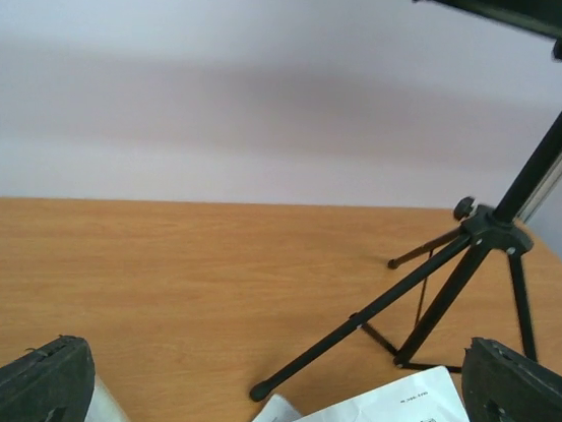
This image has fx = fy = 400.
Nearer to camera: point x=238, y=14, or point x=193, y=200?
Point x=238, y=14.

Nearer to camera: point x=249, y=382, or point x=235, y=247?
Point x=249, y=382.

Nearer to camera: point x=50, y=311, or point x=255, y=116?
Point x=50, y=311.

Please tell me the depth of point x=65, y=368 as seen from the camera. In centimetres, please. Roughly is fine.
8 cm.

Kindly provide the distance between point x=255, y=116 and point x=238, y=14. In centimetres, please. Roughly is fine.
16 cm.

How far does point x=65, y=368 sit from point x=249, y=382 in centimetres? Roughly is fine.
44 cm.

